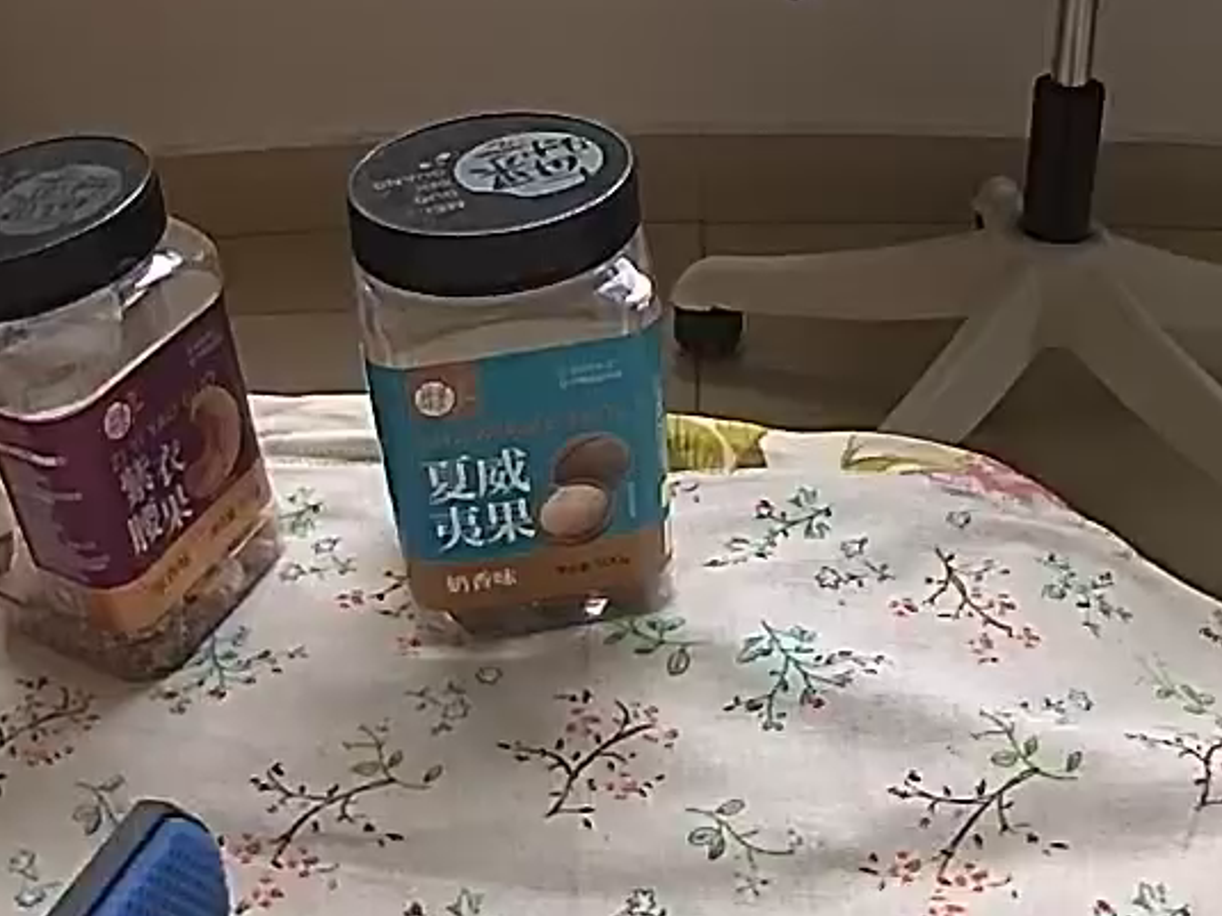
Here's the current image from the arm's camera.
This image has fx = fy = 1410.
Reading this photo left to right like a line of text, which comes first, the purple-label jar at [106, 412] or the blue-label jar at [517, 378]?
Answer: the purple-label jar
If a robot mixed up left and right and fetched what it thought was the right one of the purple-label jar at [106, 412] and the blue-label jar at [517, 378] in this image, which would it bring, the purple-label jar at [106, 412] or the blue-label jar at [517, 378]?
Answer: the purple-label jar
